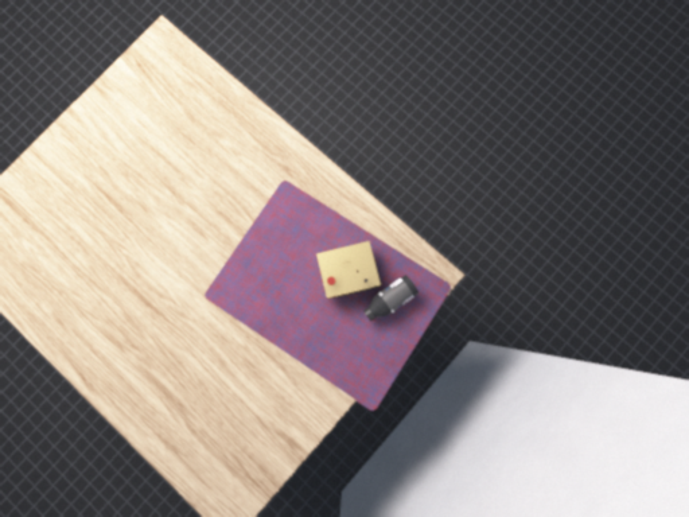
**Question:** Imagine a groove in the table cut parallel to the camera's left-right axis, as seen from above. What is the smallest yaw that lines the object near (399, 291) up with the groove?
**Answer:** ~35 deg

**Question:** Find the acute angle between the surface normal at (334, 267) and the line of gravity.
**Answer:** ~0 deg

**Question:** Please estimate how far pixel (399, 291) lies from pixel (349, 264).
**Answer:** ~5.0 in

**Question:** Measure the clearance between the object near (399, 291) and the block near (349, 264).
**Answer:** ~0.5 in

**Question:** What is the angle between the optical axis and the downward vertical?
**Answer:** ~8 deg

